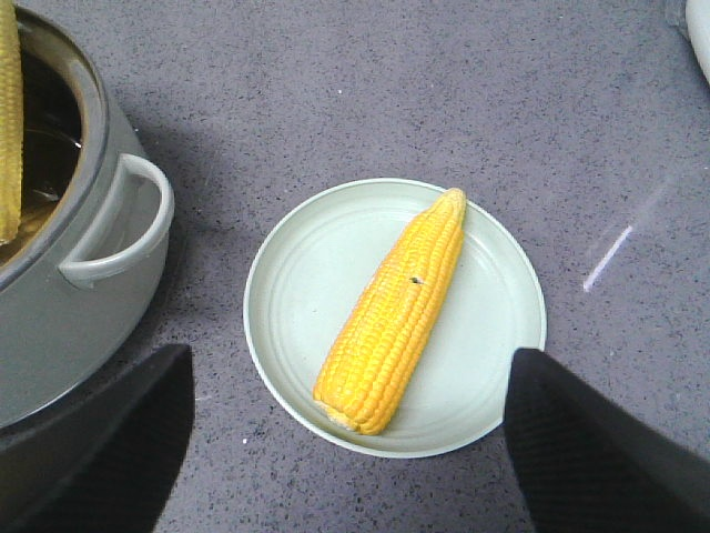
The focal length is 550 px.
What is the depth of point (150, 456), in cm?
9.5
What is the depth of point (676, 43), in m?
0.54
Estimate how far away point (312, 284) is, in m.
0.39
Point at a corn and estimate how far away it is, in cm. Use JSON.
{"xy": [373, 355], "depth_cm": 31.7}
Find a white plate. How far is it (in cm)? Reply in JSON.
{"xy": [322, 254], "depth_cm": 39.5}
